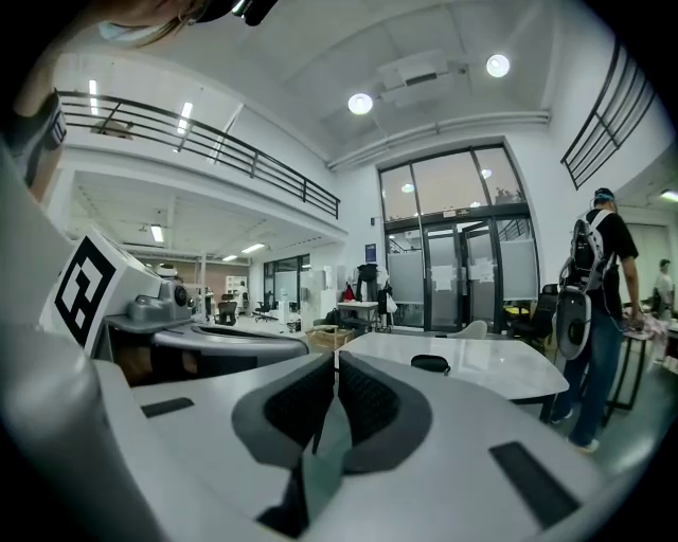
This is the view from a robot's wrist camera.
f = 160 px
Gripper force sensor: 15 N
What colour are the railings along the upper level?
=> The railings along the upper level are black.
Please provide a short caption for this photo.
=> Gripper view of a bright, high-ceilinged workspace
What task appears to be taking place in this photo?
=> A hand-held or wrist-mounted gripper appears to be held in a workspace, with no object clearly being manipulated.
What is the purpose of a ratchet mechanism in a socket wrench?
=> It allows the handle to swing back freely while turning the fastener in only one direction.
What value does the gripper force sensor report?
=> 15 N
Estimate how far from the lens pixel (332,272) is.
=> Roughly 4.00 metres
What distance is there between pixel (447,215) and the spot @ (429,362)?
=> Roughly 3.55 metres
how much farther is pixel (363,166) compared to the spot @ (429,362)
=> Roughly 3.35 metres
